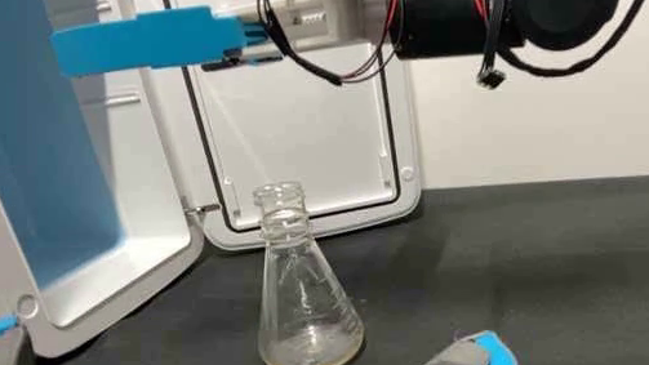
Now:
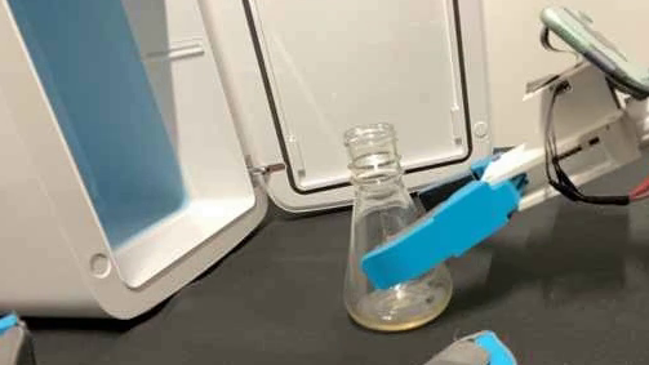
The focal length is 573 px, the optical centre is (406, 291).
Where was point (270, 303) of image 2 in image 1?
[195, 342]
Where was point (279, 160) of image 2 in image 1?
[214, 201]
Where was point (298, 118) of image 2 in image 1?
[233, 162]
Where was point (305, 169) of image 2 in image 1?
[240, 209]
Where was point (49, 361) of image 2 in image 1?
out of view
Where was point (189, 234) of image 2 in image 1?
[121, 273]
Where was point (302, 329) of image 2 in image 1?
out of view
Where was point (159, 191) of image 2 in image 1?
[94, 231]
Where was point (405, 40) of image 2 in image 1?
[335, 94]
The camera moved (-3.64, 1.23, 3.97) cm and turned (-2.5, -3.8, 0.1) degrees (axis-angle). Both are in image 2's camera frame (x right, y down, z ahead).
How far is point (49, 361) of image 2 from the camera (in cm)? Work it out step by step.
Same point in image 1: out of view, so can't triangulate
Depth by eye ~ 44.0 cm
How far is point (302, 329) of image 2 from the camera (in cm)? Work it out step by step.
Same point in image 1: out of view, so can't triangulate
Depth by eye ~ 42.6 cm
